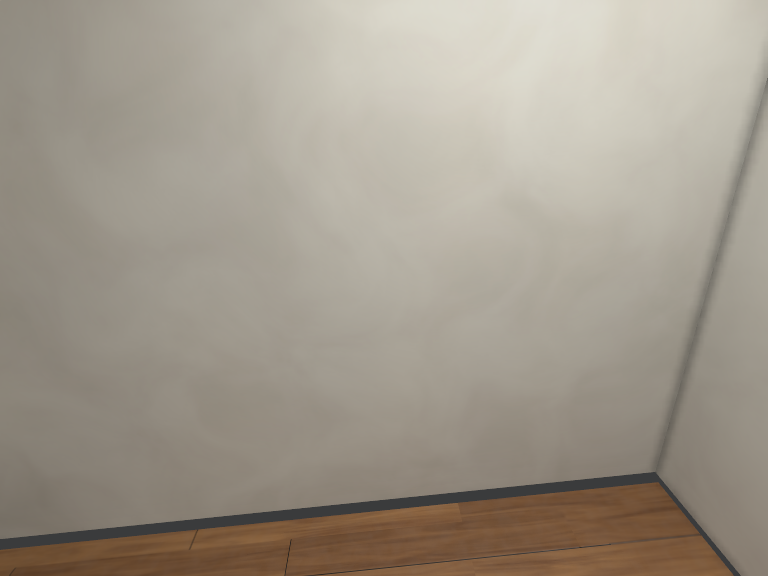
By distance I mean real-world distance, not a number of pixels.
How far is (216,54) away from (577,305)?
3.929 ft

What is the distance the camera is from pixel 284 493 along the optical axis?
1.468 metres

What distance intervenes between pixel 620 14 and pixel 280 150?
2.840ft

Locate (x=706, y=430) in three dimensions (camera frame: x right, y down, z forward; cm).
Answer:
(105.5, 46.6, 125.0)

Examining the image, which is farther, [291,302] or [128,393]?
[128,393]

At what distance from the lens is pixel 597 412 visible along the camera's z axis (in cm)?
137.8

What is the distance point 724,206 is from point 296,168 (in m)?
1.203

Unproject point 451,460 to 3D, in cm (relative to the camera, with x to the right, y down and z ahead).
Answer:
(25.4, 65.0, 144.0)

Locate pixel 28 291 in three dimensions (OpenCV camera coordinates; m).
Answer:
(-1.015, 0.010, 1.091)

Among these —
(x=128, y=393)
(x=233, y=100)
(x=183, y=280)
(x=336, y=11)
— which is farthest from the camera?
(x=128, y=393)

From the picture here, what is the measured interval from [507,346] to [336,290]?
584 millimetres

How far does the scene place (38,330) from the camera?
1141 millimetres

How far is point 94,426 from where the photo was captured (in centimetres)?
129.5

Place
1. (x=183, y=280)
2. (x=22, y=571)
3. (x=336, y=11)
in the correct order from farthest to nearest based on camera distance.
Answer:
(x=22, y=571)
(x=183, y=280)
(x=336, y=11)

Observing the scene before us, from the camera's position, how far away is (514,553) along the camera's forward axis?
1287 mm

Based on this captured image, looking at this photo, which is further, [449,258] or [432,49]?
[449,258]

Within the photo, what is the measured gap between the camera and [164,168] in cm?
97.6

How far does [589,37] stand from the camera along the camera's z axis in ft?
2.965

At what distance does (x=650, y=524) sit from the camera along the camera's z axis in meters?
1.335

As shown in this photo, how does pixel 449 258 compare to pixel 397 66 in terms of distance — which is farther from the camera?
pixel 449 258

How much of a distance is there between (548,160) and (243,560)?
1.627m

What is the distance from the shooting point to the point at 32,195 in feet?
3.237

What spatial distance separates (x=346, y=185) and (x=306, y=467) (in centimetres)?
103.9
